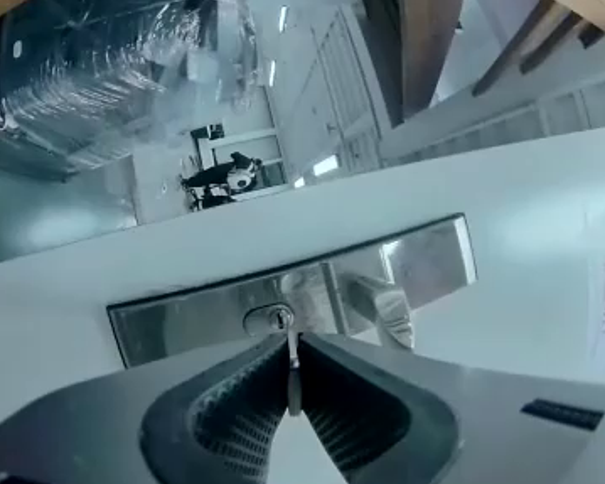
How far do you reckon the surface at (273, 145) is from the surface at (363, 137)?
2.15 meters

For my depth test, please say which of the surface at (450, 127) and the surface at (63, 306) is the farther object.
The surface at (450, 127)

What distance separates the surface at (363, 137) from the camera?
2.79 meters

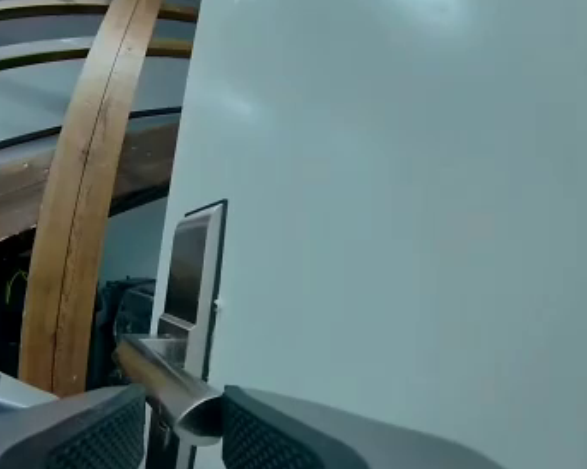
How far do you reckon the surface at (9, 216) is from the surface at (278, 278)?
0.70 meters

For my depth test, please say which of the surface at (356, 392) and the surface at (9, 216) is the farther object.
The surface at (9, 216)

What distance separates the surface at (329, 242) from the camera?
0.14 meters

